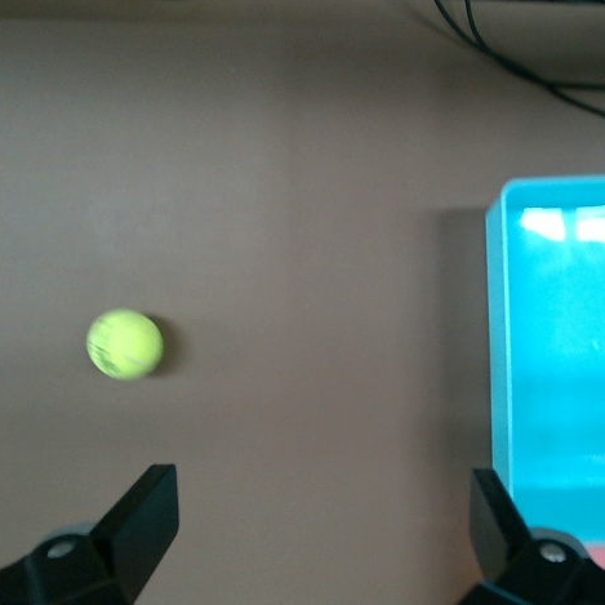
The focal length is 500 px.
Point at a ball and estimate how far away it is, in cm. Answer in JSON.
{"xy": [125, 343], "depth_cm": 46.7}
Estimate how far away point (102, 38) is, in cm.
52.7
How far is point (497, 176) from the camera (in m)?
0.527
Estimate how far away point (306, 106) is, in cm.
52.7
